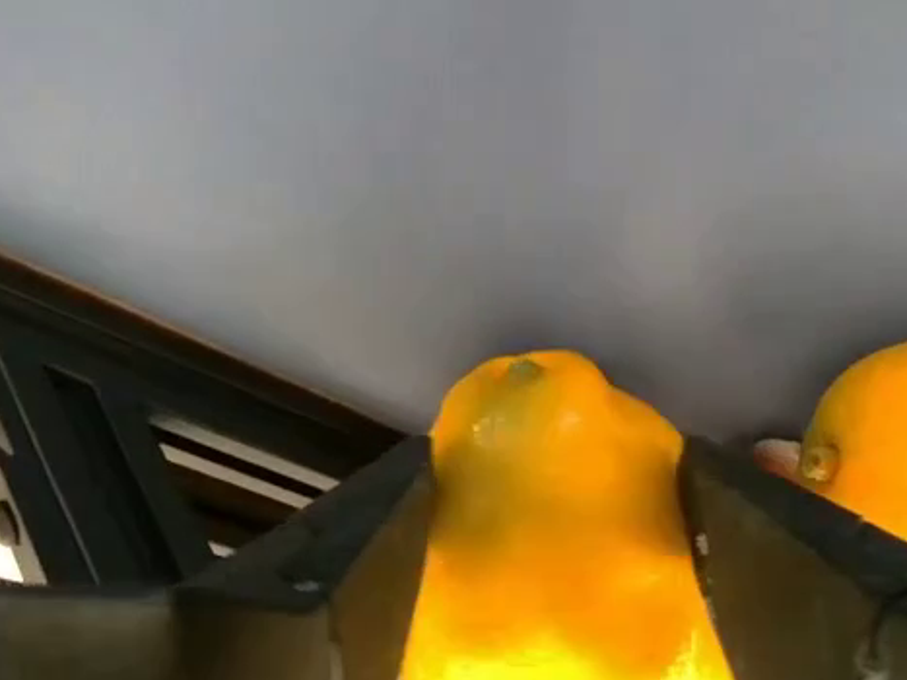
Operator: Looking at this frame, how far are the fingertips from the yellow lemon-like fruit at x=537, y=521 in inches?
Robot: 0.7
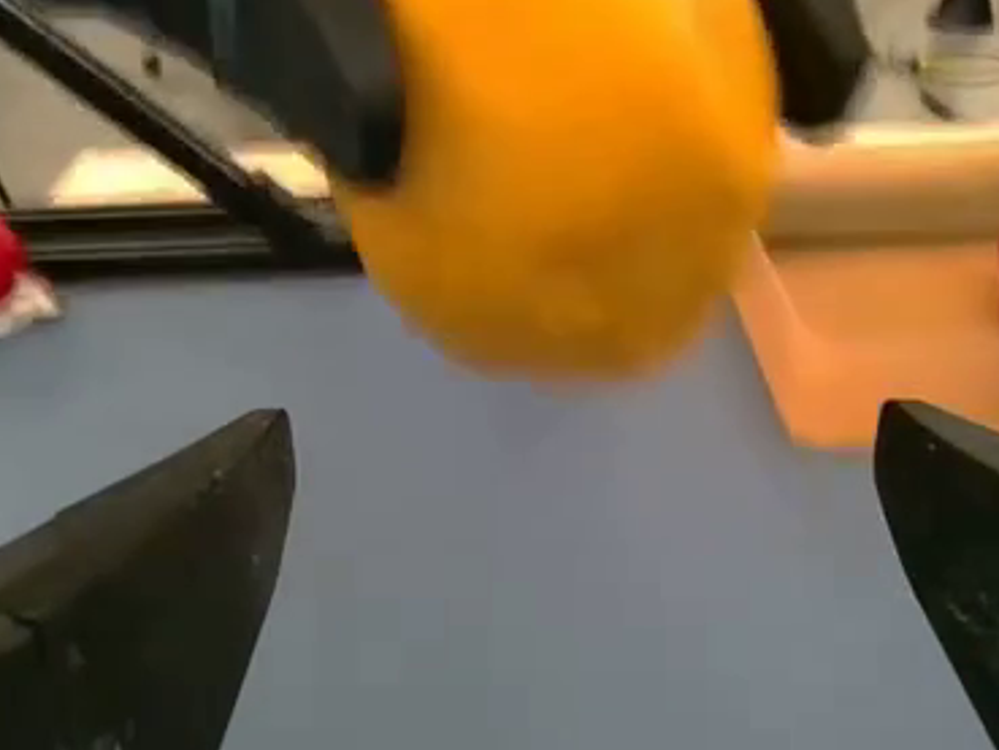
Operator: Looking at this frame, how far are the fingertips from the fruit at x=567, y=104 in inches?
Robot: 1.9
